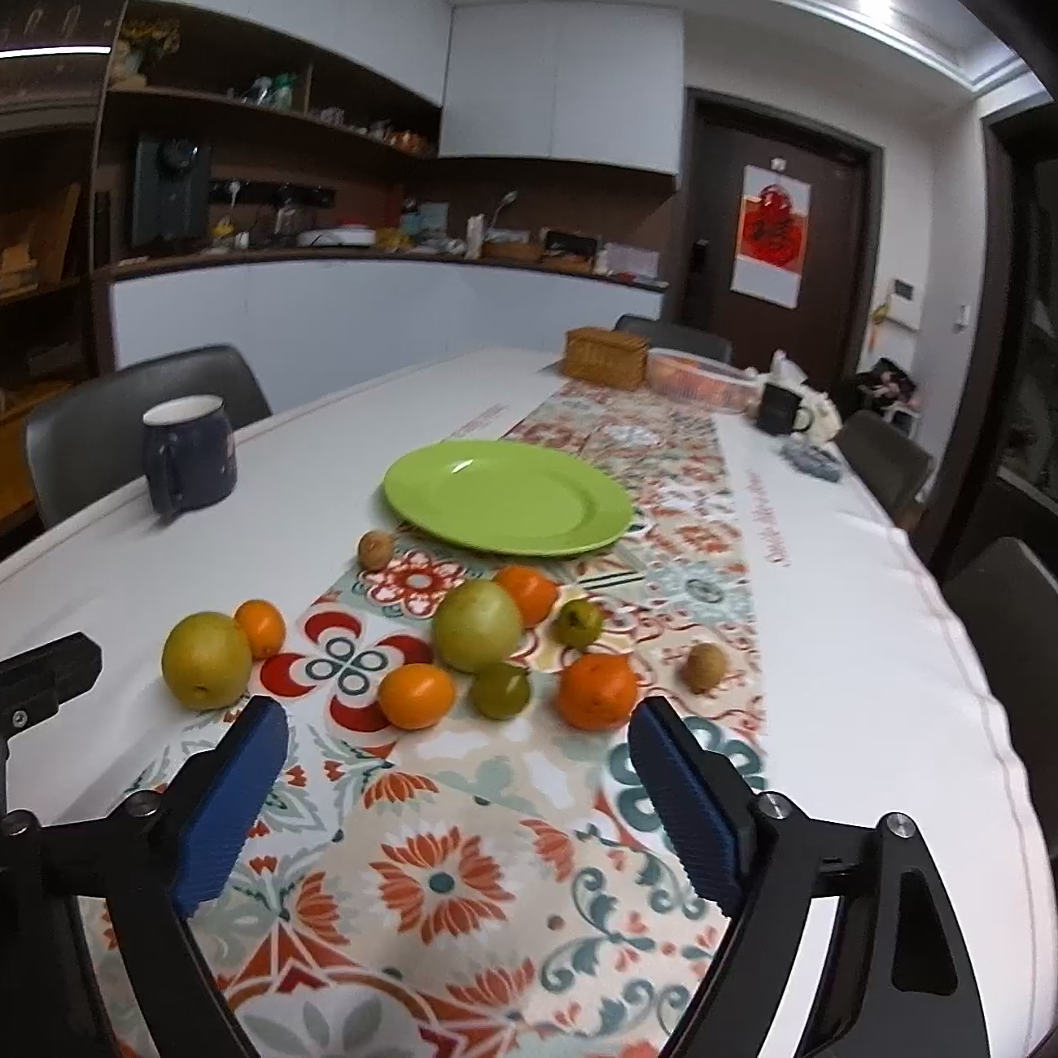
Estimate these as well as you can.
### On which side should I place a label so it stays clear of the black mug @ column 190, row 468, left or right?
right

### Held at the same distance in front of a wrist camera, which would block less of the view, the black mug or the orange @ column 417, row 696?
the orange

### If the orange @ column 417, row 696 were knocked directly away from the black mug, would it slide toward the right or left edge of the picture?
right

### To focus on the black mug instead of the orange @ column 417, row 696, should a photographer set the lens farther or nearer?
farther

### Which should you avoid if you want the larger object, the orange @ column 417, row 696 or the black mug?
the orange

